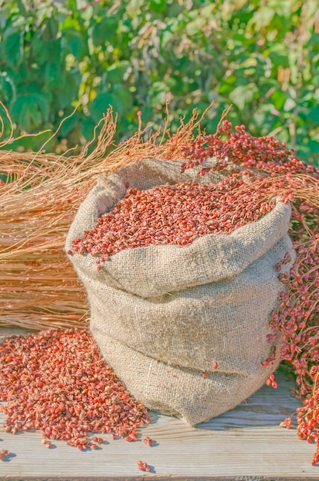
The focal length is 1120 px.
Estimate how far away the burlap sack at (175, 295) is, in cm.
120.1
